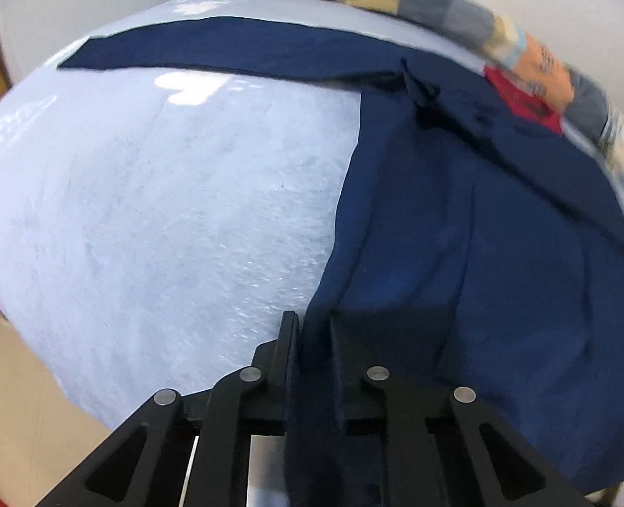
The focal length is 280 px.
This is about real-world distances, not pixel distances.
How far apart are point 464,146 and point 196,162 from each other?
0.722ft

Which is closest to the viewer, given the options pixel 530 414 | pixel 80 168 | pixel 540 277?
pixel 530 414

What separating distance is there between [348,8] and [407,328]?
575mm

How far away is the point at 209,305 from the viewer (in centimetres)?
14.2

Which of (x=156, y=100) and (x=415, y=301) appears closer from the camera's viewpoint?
(x=415, y=301)

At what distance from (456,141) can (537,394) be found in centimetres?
20.9

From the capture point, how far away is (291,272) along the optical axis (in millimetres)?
154

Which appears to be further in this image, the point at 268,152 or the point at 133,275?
the point at 268,152

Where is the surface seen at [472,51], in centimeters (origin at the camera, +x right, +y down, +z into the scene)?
(31.9, -40.1, 38.8)

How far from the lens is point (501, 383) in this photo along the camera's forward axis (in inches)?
4.74

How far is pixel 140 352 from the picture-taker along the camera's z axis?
0.125m

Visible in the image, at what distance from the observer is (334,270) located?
0.143m

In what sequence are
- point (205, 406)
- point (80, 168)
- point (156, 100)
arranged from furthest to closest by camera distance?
point (156, 100) → point (80, 168) → point (205, 406)

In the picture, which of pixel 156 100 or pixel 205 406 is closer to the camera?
pixel 205 406

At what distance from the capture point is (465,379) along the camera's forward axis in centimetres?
12.4

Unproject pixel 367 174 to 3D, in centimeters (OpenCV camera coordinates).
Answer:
(3.6, -5.1, 17.6)

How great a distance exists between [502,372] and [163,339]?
187mm

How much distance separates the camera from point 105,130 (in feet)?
0.636

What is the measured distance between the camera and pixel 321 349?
4.95 inches

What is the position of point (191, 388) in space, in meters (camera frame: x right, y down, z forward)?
(-0.061, 0.068, 0.121)

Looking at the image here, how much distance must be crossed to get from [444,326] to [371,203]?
8.3 centimetres

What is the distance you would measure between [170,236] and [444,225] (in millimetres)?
169

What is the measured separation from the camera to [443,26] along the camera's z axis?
0.441 m
